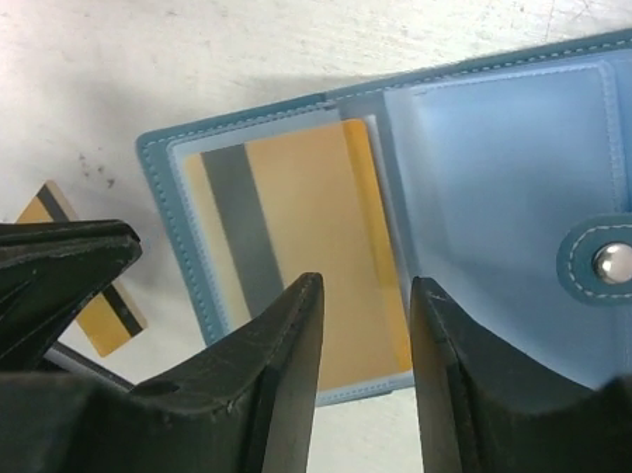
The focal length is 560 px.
Would the horizontal pixel coordinate of the centre be smaller than that of the card holder near (517, 163)?

yes

Which vertical line of a 3x3 composition grid lies farther from the card holder near (517, 163): right or left?

left

